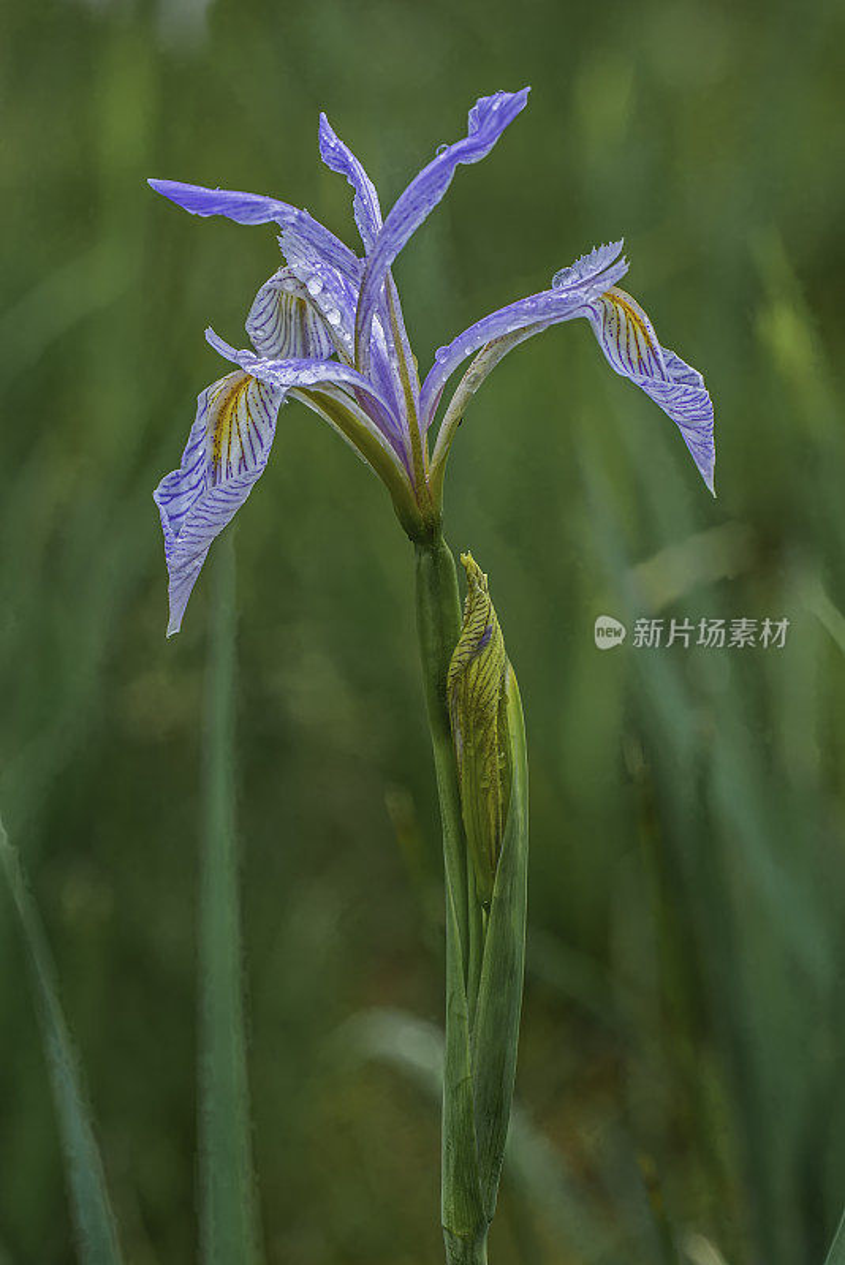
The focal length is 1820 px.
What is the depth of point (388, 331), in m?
0.29
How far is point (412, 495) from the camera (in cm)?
26.9
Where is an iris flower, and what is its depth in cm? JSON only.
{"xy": [374, 359], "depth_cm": 28.5}
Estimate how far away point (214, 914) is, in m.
0.29
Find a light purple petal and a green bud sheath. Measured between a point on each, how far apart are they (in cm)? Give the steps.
Light purple petal: at (429, 196), depth ≈ 26.5 cm
Green bud sheath: at (481, 728), depth ≈ 26.2 cm
Difference in the image plane ≈ 7.8 cm
Depth difference = 26.5 - 26.2 = 0.3 cm
Straight-line distance = √(difference in the image plane² + depth difference²) = √(7.8² + 0.3²) = 7.8 cm
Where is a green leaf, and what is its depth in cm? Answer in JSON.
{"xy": [502, 970], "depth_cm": 26.2}
